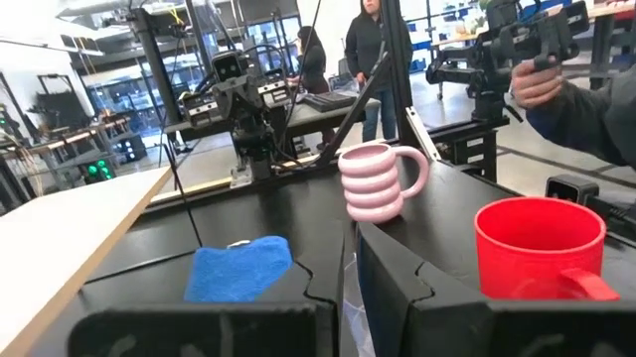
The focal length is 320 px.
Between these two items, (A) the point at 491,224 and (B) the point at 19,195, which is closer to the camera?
(A) the point at 491,224

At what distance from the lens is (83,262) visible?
0.230 metres

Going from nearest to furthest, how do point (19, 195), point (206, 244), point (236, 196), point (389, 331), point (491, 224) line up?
point (389, 331) → point (491, 224) → point (206, 244) → point (236, 196) → point (19, 195)

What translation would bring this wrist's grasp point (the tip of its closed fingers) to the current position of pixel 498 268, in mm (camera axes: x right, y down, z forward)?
(126, 47, 135)

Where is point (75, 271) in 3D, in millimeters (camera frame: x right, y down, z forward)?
(-169, 62, 219)

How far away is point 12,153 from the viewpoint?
3869 millimetres

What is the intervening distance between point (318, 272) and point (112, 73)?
568.1 centimetres

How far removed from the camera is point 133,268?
1.692ft

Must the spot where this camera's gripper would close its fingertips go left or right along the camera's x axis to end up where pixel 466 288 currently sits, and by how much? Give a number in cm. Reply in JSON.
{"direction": "right", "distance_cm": 1.9}

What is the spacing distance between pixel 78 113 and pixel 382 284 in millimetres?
5736

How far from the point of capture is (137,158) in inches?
192.53

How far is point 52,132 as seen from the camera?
14.344 feet

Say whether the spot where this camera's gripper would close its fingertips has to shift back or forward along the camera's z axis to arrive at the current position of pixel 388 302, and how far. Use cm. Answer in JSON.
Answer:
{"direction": "back", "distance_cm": 3.7}

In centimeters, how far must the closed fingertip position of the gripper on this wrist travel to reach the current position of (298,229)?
41.9

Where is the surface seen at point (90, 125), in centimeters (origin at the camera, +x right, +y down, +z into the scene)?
(-331.4, -81.7, 460.0)

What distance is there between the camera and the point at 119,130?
4773mm

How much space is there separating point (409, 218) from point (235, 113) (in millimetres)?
331

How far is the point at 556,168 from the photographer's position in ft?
8.419

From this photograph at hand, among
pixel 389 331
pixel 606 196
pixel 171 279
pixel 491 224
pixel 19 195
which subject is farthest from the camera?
pixel 19 195

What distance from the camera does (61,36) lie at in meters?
4.427

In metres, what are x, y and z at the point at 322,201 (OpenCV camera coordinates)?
(0.004, 0.037, 0.605)

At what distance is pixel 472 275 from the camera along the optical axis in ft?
1.120

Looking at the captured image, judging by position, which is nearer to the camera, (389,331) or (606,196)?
(389,331)

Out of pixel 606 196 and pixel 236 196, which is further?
pixel 236 196

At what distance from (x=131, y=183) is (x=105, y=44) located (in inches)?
213.23

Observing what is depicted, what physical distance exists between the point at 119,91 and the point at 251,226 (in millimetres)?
5190

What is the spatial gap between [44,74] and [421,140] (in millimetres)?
5537
